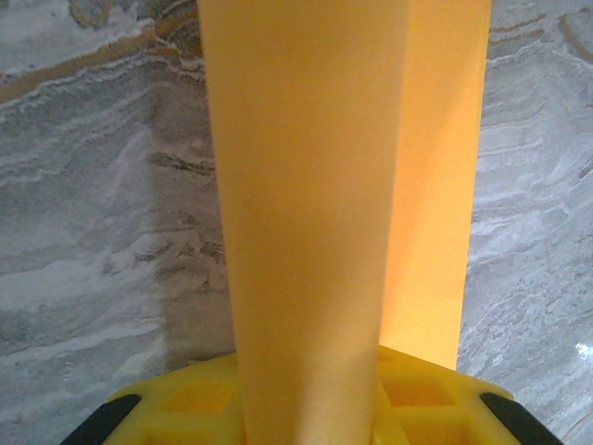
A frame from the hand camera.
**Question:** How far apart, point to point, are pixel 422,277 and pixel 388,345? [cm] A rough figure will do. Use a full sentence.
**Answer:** A string stretched from pixel 422,277 to pixel 388,345 would measure 2 centimetres.

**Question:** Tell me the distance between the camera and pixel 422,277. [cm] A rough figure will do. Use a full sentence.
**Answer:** Judging by eye, pixel 422,277 is 10 centimetres from the camera.

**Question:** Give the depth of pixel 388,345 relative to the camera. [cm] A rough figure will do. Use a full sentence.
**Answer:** The distance between the camera and pixel 388,345 comes out to 10 centimetres.

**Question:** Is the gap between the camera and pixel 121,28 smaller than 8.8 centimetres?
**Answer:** yes

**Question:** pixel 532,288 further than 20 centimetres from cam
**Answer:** no

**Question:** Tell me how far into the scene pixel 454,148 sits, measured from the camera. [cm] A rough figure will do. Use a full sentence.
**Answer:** The distance between the lens and pixel 454,148 is 9 centimetres.

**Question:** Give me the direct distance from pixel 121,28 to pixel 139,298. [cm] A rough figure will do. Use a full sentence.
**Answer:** The actual distance between pixel 121,28 and pixel 139,298 is close to 5 centimetres.

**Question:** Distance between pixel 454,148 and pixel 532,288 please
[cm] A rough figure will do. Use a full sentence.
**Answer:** The distance from pixel 454,148 to pixel 532,288 is 7 centimetres.

